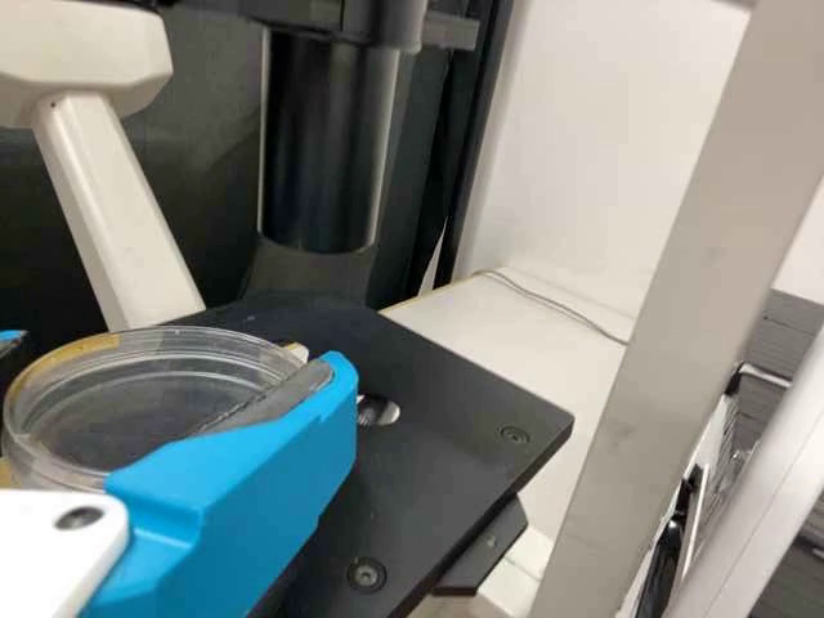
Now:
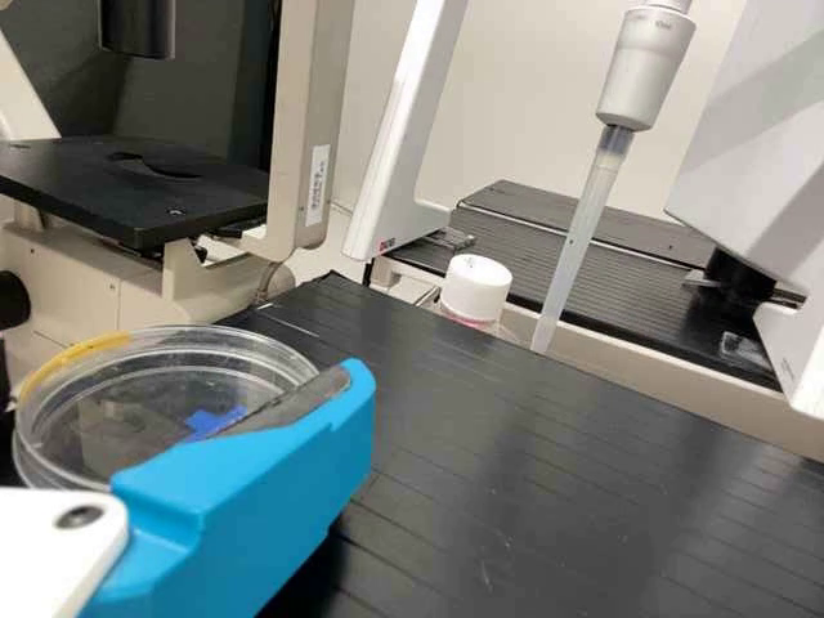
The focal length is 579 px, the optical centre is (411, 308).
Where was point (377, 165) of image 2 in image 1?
[777, 490]
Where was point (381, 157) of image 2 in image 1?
[787, 477]
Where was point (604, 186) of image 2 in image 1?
out of view
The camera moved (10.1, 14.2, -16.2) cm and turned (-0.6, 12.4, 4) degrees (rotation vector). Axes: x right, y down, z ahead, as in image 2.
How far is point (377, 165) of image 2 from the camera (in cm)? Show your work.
Match in image 1: (777, 490)
Lens distortion: small
With the camera's turn undone = (777, 490) rotated by (0.6, -12.4, -4) degrees = (630, 446)
Disparity in y = 446 - 165 = 281 px
Pixels from centre = 446 - 308 = 138 px
Depth = (focal length * move down - pixels from centre * move ahead) / disparity = (579 * 14.2 - 138 * (-16.2)) / 281 = (8221.8 - (-2235.6)) / 281 = 10457.4 / 281 = 37.2 cm
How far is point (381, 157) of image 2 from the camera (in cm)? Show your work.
Match in image 1: (787, 477)
Lens distortion: small
With the camera's turn undone = (787, 477) rotated by (0.6, -12.4, -4) degrees = (637, 433)
Disparity in y = 433 - 157 = 276 px
Pixels from centre = 433 - 308 = 125 px
Depth = (focal length * move down - pixels from centre * move ahead) / disparity = (579 * 14.2 - 125 * (-16.2)) / 276 = (8221.8 - (-2025)) / 276 = 10246.8 / 276 = 37.1 cm
